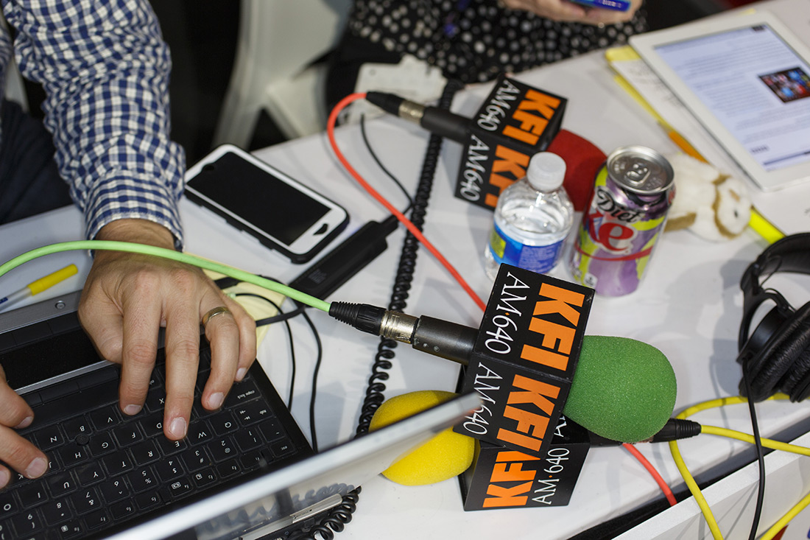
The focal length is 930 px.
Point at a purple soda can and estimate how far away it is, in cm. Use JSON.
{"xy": [623, 220], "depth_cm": 65.5}
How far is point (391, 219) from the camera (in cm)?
74.2
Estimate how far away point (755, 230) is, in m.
0.769
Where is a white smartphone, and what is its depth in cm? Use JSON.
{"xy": [265, 202], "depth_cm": 74.3}
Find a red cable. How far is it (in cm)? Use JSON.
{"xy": [443, 261], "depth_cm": 72.2}
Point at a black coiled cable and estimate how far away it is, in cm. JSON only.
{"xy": [403, 270], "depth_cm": 71.2}
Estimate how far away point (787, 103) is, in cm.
84.6
